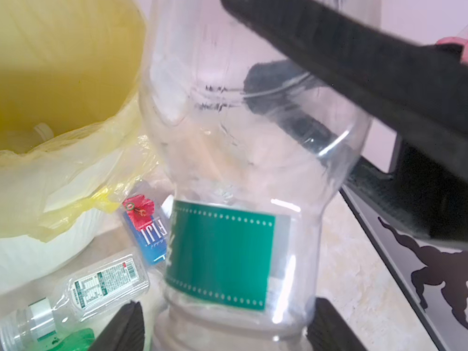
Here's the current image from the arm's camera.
(1) Should someone behind the camera, looking the same way, grab the bottle at (111,281) with their right or left hand if they want to reach across their body?
Solution: right
(2) Suppose a camera move to centre the bottle at (111,281) is too small. Which side of centre will the bottle at (111,281) still be on, left or right?
Solution: left
